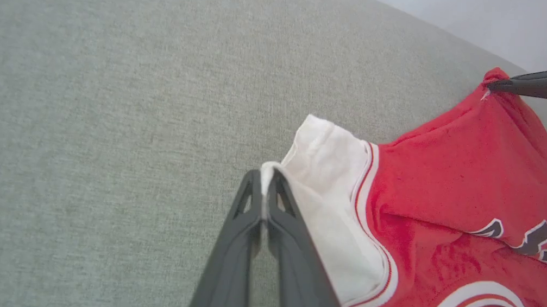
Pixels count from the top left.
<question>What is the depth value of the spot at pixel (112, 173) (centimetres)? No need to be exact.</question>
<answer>16 centimetres</answer>
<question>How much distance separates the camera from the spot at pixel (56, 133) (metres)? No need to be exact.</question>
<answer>0.15 metres</answer>
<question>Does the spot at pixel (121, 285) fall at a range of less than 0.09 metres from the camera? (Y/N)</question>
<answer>N</answer>
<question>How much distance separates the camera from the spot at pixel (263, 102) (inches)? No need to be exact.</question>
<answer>8 inches</answer>
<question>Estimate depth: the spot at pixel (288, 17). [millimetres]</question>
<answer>271 millimetres</answer>
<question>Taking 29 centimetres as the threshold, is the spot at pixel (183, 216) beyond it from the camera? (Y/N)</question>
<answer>N</answer>
